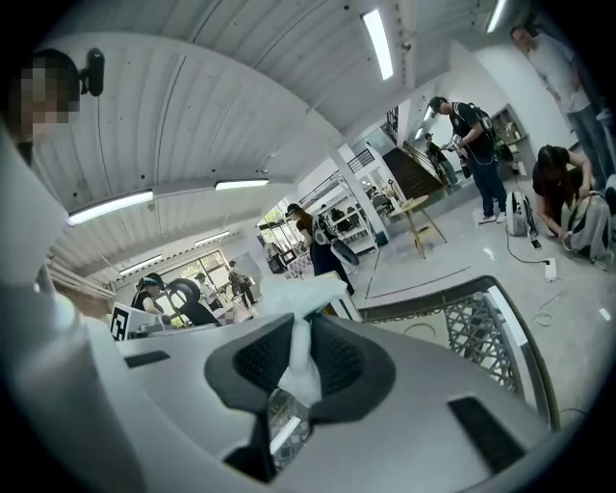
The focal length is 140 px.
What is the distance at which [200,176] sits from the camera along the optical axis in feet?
6.810

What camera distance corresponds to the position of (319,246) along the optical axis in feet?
5.944

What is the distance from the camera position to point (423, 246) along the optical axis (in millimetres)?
1929

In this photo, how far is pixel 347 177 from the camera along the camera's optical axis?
3.284m

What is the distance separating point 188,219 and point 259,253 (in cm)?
309.9

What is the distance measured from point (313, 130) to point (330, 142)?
83.7cm

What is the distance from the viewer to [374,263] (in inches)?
98.02

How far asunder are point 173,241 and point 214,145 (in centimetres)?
280.9

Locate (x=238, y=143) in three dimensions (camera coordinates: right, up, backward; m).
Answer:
(-1.098, 1.593, -1.932)

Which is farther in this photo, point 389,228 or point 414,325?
point 389,228

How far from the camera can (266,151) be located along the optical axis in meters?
2.484

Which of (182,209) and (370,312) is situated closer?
(370,312)

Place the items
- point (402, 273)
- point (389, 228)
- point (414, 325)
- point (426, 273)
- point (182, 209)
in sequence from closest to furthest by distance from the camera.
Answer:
point (414, 325) → point (426, 273) → point (402, 273) → point (182, 209) → point (389, 228)

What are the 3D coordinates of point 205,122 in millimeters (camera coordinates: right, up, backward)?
(-1257, 1497, -1264)

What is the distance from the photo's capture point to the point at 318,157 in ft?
11.722

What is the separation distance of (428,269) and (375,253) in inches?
59.51

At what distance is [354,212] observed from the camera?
9.970 feet
